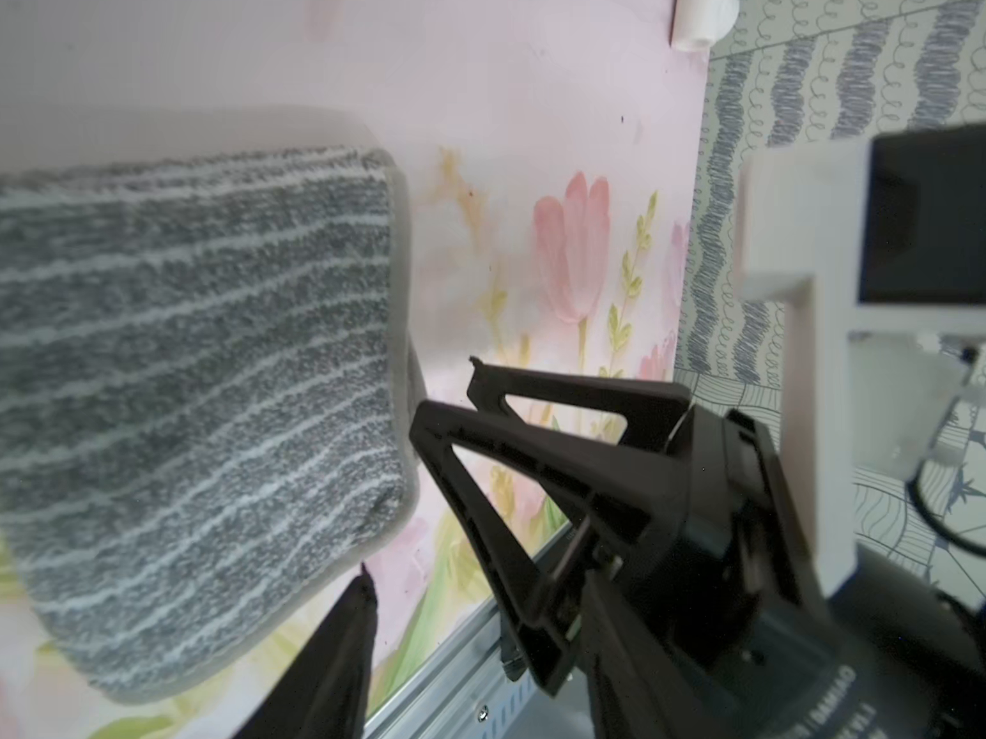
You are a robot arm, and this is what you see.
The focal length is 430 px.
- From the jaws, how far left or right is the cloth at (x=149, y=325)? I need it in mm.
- 84 millimetres to the left or so.
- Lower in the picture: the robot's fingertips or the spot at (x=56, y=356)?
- The robot's fingertips are lower in the picture.
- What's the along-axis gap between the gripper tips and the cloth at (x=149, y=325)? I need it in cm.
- 3.7 centimetres in the pointing direction.
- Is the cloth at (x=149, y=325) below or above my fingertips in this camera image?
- The cloth at (x=149, y=325) appears above the fingertips in the camera image.
